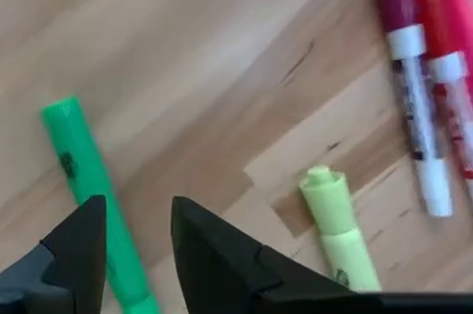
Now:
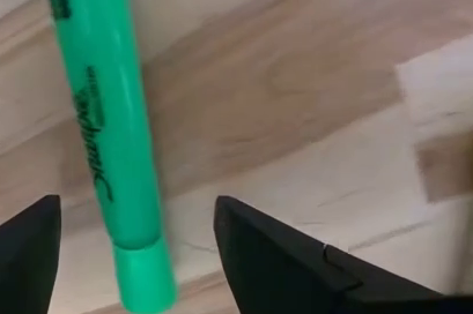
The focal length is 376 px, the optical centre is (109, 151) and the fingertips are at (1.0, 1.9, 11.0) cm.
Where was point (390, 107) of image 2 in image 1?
[250, 189]
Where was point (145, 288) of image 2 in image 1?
out of view
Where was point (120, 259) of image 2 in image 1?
out of view
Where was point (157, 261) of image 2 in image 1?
[151, 313]
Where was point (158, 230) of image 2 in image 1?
[147, 290]
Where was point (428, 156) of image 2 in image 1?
[280, 210]
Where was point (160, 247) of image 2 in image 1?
[149, 302]
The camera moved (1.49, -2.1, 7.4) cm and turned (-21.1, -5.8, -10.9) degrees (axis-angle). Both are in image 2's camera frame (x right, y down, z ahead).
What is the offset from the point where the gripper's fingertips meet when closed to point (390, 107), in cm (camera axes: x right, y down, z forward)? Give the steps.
Match in image 1: (250, 189)
Lens distortion: small
Without the rotation = (250, 189) rotated by (21.1, 5.8, 10.9) degrees = (302, 79)
Shift in x = 302 - 390 = -88 px
Pixels from centre = 302 - 109 = 193 px
Depth = (focal length * move right - pixels from centre * move ahead) / shift = (376 * 1.49 - 193 * 7.4) / (-88) = (560.24 - 1428.2) / (-88) = -867.96 / (-88) = 9.9 cm
Right of the camera = (x - centre x) * depth / focal length = (390 - 109) * 9.9 / 376 = 7.4 cm
Down from the camera = (y - centre y) * depth / focal length = (107 - 151) * 9.9 / 376 = -1.2 cm
From the fingertips = (right, down, depth) - fingertips = (7.4, -1.2, 9.9) - (1.0, 1.9, 11.0) = (6.4, -3.1, -1.1) cm
Would the fingertips close on that exact spot? no
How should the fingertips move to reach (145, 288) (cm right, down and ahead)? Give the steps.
Match in image 1: out of view, so can't triangulate
Depth by eye ≈ 11.0 cm
Right of the camera = (x - centre x) * depth / focal length = (145 - 109) * 11.0 / 376 = 1.1 cm
Down from the camera = (y - centre y) * depth / focal length = (288 - 151) * 11.0 / 376 = 4.0 cm
From the fingertips = (right, down, depth) - fingertips = (1.1, 4.0, 11.0) - (1.0, 1.9, 11.0) = (0.1, 2.1, 0.0) cm
Would the fingertips close on that exact spot? no
